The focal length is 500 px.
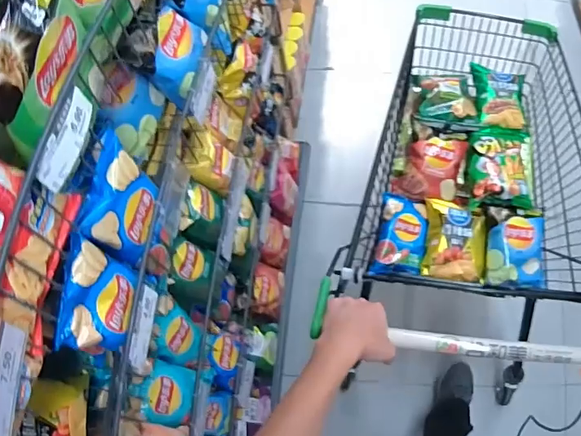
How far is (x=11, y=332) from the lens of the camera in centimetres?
35.4

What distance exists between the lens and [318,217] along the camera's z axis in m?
1.75

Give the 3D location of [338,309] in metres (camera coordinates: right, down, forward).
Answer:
(0.059, 0.116, 0.631)

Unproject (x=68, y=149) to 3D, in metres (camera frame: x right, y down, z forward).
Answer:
(-0.202, -0.059, 0.419)

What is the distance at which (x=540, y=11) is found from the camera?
209.4 centimetres

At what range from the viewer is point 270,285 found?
4.721ft

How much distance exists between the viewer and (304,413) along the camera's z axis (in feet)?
1.61

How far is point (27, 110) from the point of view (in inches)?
14.39

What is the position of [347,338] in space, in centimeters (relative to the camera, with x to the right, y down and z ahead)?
(6.4, 13.9, 56.9)

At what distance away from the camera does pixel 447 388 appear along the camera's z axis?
140.3cm

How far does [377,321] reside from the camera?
24.94 inches

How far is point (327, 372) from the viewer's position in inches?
20.34
